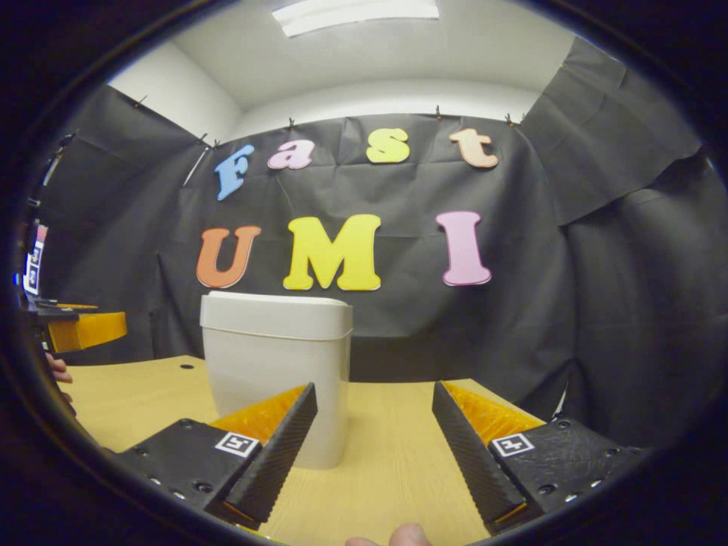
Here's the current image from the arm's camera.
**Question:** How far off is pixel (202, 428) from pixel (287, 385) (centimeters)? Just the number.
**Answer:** 19.3

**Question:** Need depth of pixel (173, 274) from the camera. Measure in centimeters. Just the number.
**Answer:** 87.7

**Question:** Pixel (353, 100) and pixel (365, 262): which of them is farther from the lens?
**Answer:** pixel (353, 100)

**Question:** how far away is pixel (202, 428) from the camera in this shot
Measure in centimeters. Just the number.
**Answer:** 6.3

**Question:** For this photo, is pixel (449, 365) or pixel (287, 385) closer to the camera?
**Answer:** pixel (287, 385)

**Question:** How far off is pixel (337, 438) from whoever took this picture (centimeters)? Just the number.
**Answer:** 24.7

